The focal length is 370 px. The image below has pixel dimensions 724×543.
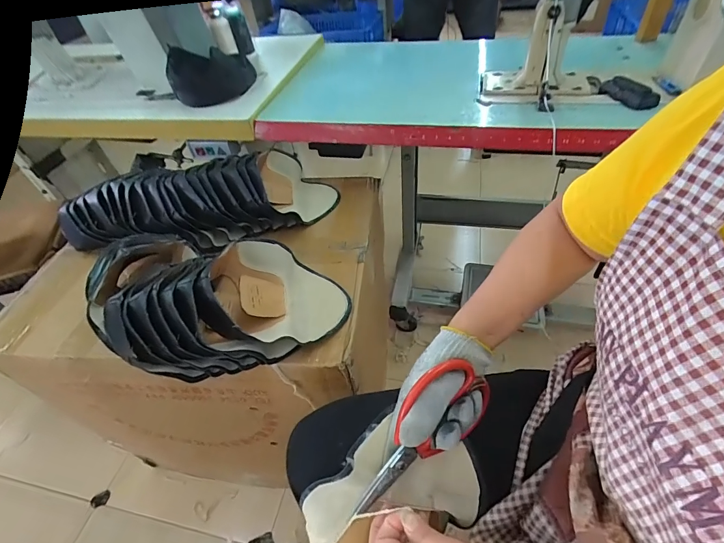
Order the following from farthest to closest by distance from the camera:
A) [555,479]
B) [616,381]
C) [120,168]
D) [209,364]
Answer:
[120,168]
[209,364]
[555,479]
[616,381]

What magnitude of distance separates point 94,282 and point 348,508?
51.3 cm

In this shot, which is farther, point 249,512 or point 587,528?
point 249,512

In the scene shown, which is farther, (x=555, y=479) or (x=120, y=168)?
(x=120, y=168)

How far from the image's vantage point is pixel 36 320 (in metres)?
0.632

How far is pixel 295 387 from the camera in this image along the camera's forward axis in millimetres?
564

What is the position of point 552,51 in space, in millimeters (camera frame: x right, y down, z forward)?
(352, -406, 685)

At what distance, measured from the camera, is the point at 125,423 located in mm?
728

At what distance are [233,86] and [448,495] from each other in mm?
849

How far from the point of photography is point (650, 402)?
21.8 cm

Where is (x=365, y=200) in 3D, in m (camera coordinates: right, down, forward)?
(0.008, -0.152, 0.792)

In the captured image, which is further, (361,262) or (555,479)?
(361,262)

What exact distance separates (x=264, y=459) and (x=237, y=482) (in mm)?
281

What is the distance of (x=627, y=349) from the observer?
24.2 cm

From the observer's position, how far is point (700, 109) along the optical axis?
0.219 meters

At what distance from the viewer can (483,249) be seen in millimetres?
1367

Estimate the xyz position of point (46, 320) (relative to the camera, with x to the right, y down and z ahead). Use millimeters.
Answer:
(-535, 83, 629)

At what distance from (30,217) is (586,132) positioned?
4.997ft

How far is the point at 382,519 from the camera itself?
0.340m

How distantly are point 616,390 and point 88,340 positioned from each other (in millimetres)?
694

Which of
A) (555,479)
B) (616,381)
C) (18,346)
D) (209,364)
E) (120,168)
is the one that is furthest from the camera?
(120,168)

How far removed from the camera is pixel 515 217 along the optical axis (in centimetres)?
128.9

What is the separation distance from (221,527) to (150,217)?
777mm
